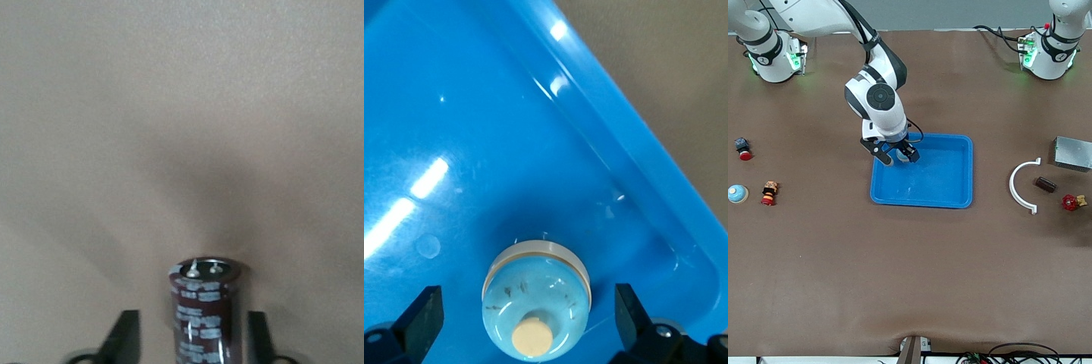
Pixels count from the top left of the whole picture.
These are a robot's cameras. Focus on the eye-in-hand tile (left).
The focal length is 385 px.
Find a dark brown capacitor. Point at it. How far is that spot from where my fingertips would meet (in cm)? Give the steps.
Where the fingertips would meet: pixel (192, 344), depth: about 16.4 cm
Dark brown capacitor: pixel (208, 320), depth: about 14.9 cm
Ahead = object depth - fingertip depth = 14.9 - 16.4 = -1.5 cm
Right of the fingertips: about 0.7 cm
Down from the fingertips: about -1.5 cm
Total distance = sqrt(ahead^2 + right^2 + down^2) = sqrt((-1.5)^2 + 0.7^2 + (-1.5)^2) = 2.2 cm
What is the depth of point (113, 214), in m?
0.181
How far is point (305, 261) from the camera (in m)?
0.167
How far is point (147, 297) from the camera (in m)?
0.188
